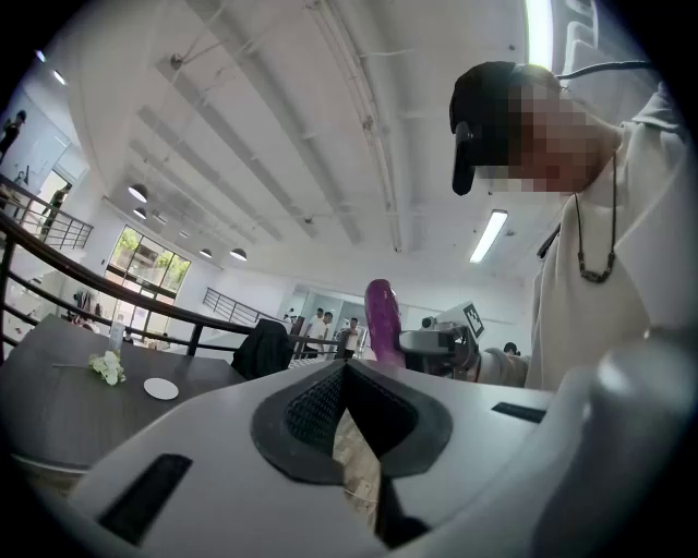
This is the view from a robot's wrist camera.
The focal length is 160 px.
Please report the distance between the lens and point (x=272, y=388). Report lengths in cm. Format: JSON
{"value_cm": 6.7}
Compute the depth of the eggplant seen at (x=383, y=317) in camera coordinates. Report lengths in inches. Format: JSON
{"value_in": 8.7}
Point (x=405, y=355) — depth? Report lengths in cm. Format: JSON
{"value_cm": 20.4}
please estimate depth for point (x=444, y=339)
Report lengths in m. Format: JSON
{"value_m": 0.192}
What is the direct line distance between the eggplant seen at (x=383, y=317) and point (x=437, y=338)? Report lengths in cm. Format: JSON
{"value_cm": 7.7}
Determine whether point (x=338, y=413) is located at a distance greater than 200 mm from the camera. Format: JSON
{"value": false}
